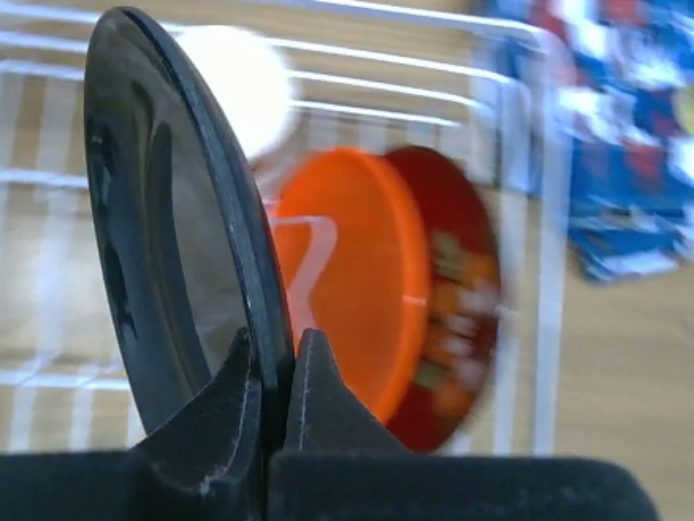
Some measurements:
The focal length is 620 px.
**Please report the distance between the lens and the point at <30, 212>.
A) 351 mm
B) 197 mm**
A

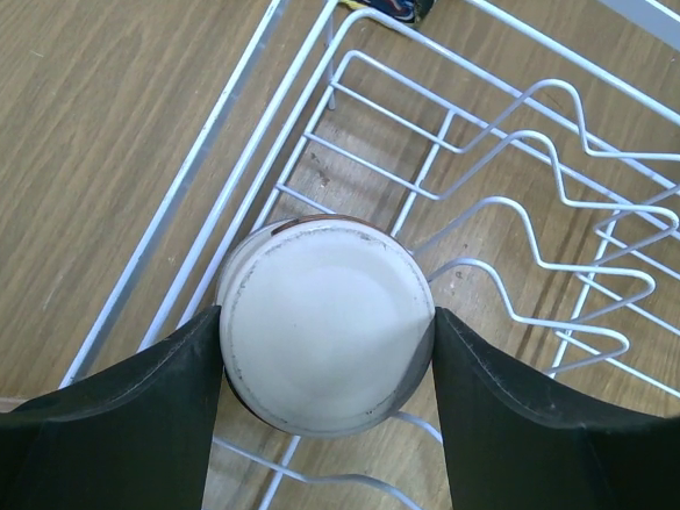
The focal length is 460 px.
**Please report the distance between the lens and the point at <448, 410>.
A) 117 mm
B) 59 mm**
A

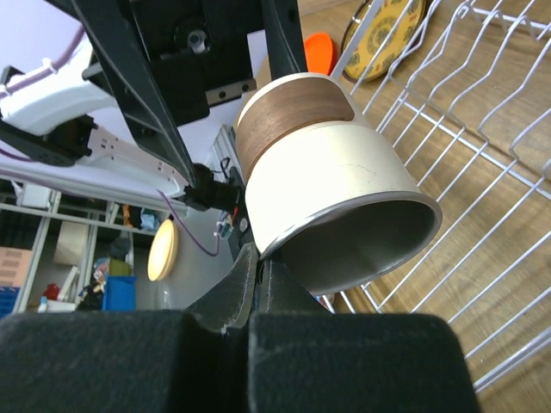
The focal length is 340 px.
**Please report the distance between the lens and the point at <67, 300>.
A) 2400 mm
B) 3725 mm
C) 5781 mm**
A

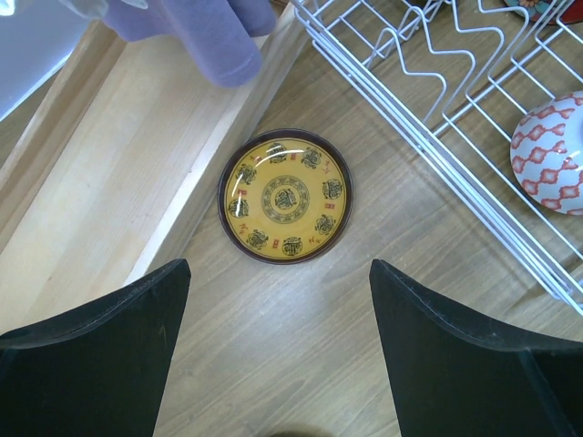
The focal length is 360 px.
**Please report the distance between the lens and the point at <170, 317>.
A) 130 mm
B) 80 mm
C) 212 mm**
A

